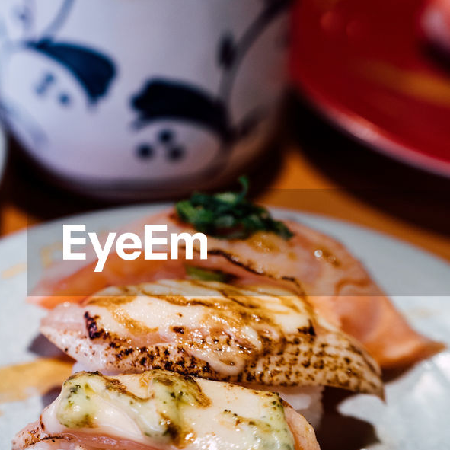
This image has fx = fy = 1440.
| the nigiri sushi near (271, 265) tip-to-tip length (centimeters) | 8.3 |
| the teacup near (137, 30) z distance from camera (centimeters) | 32.6 |
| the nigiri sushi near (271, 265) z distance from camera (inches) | 11.7 |
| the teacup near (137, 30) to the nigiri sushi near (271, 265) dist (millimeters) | 66 |
